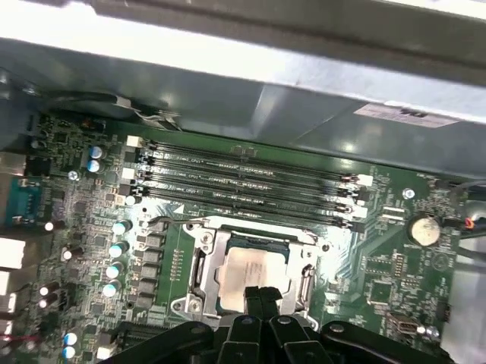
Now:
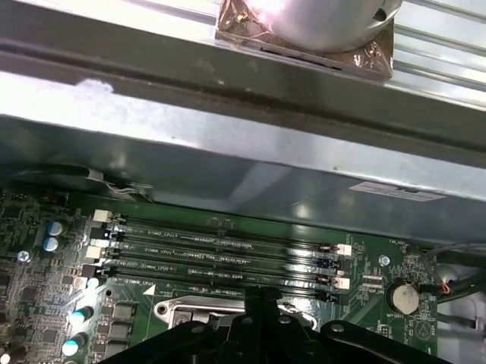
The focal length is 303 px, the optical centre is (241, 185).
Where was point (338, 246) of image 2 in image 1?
[358, 177]
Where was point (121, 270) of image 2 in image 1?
[154, 190]
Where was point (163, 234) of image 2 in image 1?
[190, 160]
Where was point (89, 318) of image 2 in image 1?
[130, 229]
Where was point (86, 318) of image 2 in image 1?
[126, 229]
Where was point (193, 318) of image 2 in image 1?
[216, 235]
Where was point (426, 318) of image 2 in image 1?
[445, 250]
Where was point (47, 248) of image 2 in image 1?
[90, 169]
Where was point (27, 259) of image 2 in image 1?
[76, 178]
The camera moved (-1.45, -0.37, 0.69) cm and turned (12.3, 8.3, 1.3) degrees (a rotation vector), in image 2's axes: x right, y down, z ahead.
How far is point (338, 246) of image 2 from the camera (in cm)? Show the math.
Match in image 1: (358, 177)
Lens distortion: small
Without the rotation = (358, 177) rotated by (-12.3, -8.3, -1.3) degrees = (312, 240)
Parallax in x = 312 - 338 = -26 px
Pixels from centre = 312 - 241 = 71 px
Depth = (focal length * move right - pixels from centre * move ahead) / parallax = (303 * (-1.45) - 71 * 0.69) / (-26) = (-439.35 - 48.99) / (-26) = -488.34 / (-26) = 18.8 cm
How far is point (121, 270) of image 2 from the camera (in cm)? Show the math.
Match in image 1: (154, 190)
Lens distortion: small
Without the rotation = (154, 190) rotated by (-12.3, -8.3, -1.3) degrees = (101, 261)
Parallax in x = 101 - 121 = -20 px
Pixels from centre = 101 - 241 = -140 px
Depth = (focal length * move right - pixels from centre * move ahead) / parallax = (303 * (-1.45) - (-140) * 0.69) / (-20) = (-439.35 - (-96.6)) / (-20) = -342.75 / (-20) = 17.1 cm
